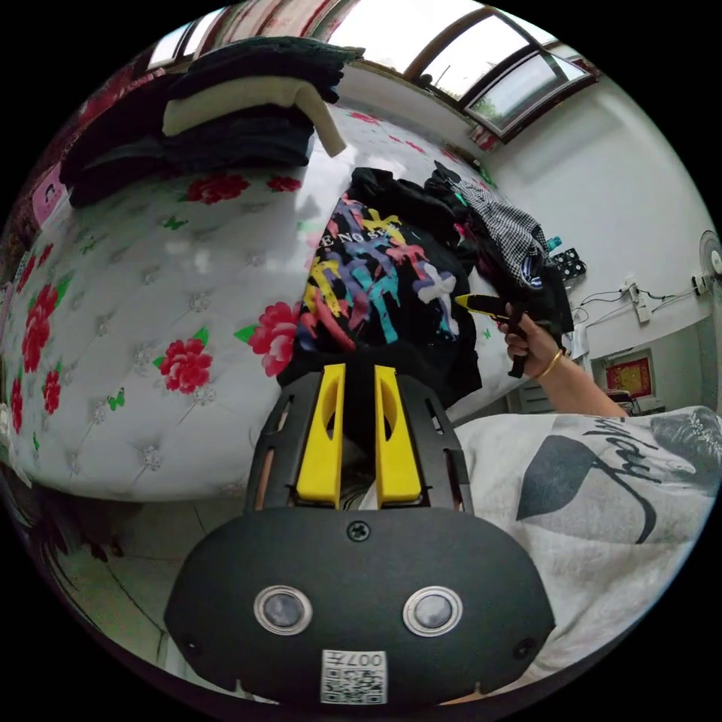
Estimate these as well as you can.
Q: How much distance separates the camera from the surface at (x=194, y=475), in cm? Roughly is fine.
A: Around 22 cm.
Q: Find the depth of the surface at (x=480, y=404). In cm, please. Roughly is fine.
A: Around 49 cm.
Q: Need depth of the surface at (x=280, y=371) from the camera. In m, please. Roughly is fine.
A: Around 0.31 m.
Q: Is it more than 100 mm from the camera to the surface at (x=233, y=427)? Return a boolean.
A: True
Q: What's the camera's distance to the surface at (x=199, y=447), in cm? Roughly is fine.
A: Around 23 cm.
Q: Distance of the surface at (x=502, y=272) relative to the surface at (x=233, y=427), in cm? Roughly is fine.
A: Around 89 cm.
